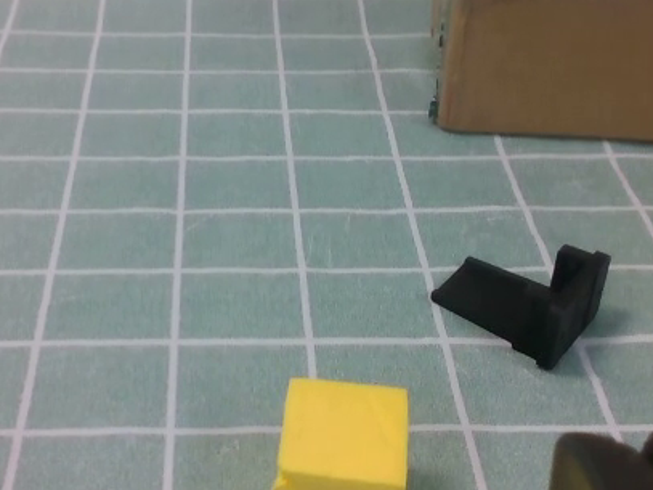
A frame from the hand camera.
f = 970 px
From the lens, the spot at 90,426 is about 12.1 in away.
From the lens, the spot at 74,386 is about 12.6 in away.
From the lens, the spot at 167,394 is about 12.6 in away.
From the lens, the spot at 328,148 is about 17.5 in away.
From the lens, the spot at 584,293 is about 13.3 in away.
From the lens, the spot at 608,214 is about 16.3 in away.
